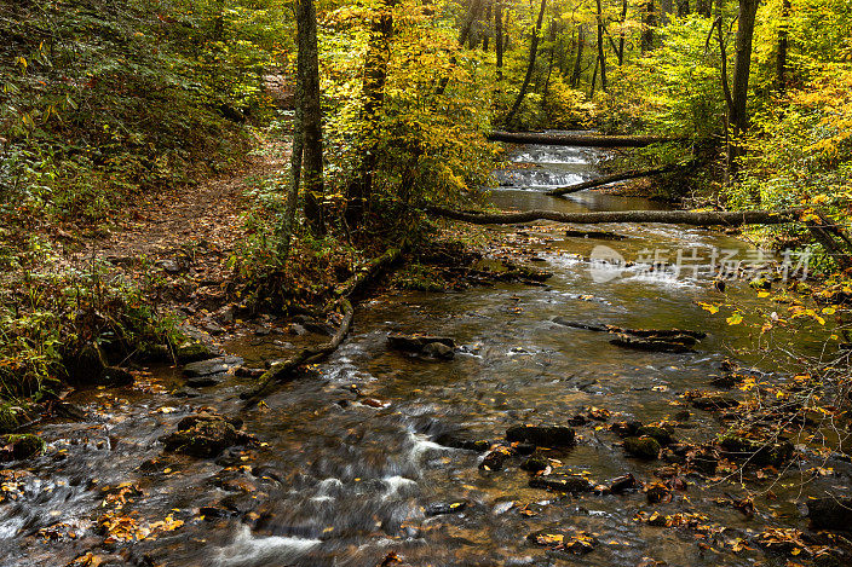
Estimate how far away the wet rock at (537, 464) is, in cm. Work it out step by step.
Opposite edges: (520, 465), (551, 464)
Actual size ≈ 27.8 cm
Size in the image = √((551 − 520)² + (465 − 464)²) = 31 px
Focal length ≈ 520 px
Depth = focal length × actual size / size in the image = 520 × 27.8 / 31 = 466.3 cm
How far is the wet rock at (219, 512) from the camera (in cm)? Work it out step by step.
Opposite edges: (198, 512), (240, 512)
Actual size ≈ 33.2 cm
Size in the image = 240 − 198 = 42 px
Depth = focal length × actual size / size in the image = 520 × 33.2 / 42 = 411.0 cm
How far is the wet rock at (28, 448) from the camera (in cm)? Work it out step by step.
Opposite edges: (7, 445), (44, 445)
Actual size ≈ 32.9 cm
Size in the image = 44 − 7 = 37 px
Depth = focal length × actual size / size in the image = 520 × 32.9 / 37 = 462.4 cm
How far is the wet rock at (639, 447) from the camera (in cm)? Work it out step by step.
Opposite edges: (623, 444), (660, 448)
Actual size ≈ 34.6 cm
Size in the image = √((660 − 623)² + (448 − 444)²) = 37 px
Depth = focal length × actual size / size in the image = 520 × 34.6 / 37 = 486.3 cm
